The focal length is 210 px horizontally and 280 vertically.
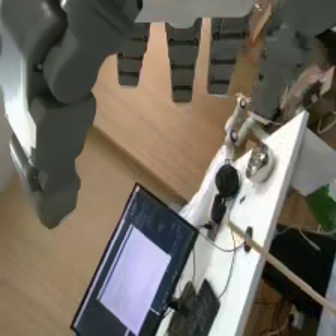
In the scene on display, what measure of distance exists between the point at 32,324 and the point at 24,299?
0.227 m

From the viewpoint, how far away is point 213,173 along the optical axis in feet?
3.462

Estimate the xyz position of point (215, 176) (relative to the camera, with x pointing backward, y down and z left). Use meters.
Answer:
(-1.047, 0.035, -0.229)

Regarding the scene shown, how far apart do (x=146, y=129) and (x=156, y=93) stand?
41.1 cm

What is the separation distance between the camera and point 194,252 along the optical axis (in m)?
1.083

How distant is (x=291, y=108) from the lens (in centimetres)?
199.7

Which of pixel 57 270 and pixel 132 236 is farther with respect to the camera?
pixel 57 270

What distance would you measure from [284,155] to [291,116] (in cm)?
156.8

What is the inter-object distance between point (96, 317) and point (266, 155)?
83.6 centimetres

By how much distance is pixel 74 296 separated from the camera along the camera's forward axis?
7.768ft

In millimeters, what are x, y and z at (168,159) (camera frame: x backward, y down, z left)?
(-2557, -68, 18)

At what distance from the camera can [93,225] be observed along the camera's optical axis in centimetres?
253.8

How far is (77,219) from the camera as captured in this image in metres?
2.523

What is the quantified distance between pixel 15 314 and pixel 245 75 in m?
3.815

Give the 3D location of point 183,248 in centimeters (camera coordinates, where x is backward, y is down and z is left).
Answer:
(-88.3, 26.3, -5.8)

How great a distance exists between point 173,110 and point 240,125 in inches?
37.18

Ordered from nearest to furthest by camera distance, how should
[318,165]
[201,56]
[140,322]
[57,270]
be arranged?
1. [318,165]
2. [140,322]
3. [57,270]
4. [201,56]

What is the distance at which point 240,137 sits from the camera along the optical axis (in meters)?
2.616

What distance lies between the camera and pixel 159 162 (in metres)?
2.538

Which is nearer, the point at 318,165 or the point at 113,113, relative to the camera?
the point at 318,165

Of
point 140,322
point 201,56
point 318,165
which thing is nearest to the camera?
point 318,165

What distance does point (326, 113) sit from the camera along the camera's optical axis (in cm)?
185.4

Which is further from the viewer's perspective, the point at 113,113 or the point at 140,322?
the point at 113,113
